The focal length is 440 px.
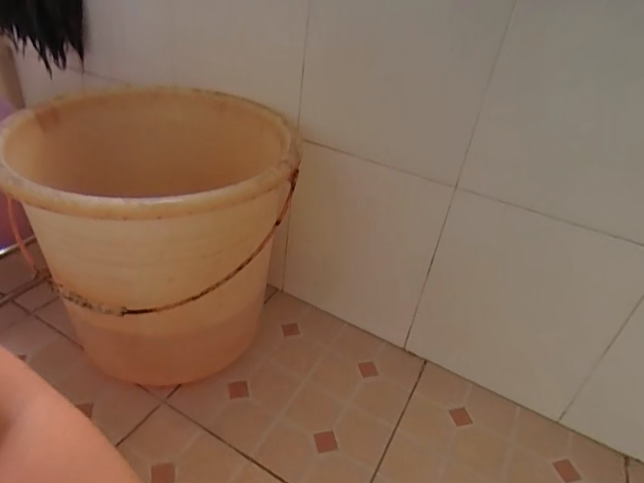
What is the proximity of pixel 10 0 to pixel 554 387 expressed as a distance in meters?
1.056

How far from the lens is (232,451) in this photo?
1.918 feet

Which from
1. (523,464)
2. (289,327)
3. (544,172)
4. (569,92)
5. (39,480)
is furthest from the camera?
(289,327)

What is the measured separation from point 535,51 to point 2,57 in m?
1.017

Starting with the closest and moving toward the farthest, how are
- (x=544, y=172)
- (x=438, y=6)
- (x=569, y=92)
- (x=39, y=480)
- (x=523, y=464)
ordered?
(x=39, y=480), (x=438, y=6), (x=569, y=92), (x=544, y=172), (x=523, y=464)

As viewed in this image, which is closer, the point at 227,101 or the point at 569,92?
the point at 569,92

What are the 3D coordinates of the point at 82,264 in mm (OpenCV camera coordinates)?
(-263, 26, 475)

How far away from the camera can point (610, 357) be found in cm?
61.1

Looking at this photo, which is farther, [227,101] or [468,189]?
[227,101]

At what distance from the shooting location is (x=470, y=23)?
0.431m

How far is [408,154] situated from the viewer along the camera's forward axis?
64.3cm

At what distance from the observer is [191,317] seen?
0.519 m

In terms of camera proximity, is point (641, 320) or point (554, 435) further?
point (554, 435)

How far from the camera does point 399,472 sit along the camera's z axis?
0.593 meters

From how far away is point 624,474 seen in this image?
62.7cm

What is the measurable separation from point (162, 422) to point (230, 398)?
0.315 feet

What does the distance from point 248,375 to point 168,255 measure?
283 mm

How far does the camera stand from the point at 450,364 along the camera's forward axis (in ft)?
2.407

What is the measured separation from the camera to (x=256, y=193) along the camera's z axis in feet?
1.526

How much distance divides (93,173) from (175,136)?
0.141 metres

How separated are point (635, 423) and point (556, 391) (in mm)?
103

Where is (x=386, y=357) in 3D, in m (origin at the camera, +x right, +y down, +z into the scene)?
(0.106, 0.194, 0.745)

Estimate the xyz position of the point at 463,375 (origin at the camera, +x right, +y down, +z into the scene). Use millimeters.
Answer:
(227, 217, 726)
